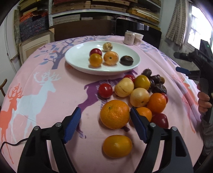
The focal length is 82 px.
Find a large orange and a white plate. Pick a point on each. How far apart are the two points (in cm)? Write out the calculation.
Large orange: pixel (114, 114), depth ≈ 10.8 cm
White plate: pixel (74, 60), depth ≈ 24.8 cm
Offset across the image ≈ 17.2 cm
Depth offset = 24.8 − 10.8 = 14.0 cm
Distance = √(offset across the image² + depth offset²) = √(17.2² + 14.0²) = 22.2 cm
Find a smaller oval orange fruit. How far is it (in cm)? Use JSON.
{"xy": [117, 145], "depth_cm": 8.3}
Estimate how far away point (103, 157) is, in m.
0.092
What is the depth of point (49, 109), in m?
0.137
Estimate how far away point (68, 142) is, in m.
0.102
